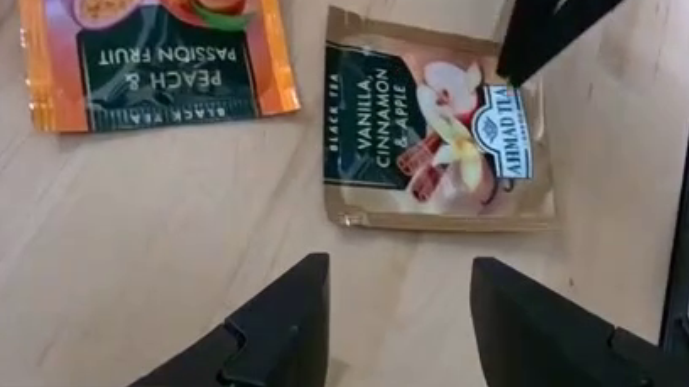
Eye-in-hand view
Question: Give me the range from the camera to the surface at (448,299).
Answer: 159 millimetres or so.

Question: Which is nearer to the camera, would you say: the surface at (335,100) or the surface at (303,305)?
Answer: Going with the surface at (303,305).

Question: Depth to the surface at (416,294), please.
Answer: Somewhere near 156 millimetres.

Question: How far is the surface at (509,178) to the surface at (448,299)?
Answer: It comes to 44 millimetres.

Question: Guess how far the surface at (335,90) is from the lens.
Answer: I'd say 162 millimetres.

